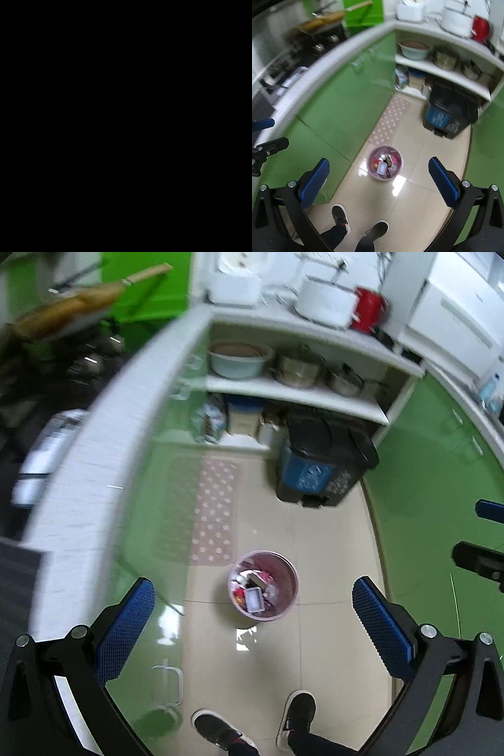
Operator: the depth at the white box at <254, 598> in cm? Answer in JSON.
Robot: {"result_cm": 79.3}
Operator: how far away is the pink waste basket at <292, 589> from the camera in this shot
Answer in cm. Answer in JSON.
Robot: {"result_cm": 70.0}
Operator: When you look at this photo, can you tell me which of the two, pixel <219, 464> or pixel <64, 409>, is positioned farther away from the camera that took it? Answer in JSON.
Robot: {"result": "pixel <219, 464>"}
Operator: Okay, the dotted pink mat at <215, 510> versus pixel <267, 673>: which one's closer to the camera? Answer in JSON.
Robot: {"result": "pixel <267, 673>"}
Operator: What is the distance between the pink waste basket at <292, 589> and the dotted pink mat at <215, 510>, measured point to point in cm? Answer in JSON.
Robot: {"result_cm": 56.1}
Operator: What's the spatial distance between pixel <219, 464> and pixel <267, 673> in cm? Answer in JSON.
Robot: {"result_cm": 103.2}
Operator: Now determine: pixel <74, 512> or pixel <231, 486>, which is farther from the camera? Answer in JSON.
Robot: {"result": "pixel <231, 486>"}
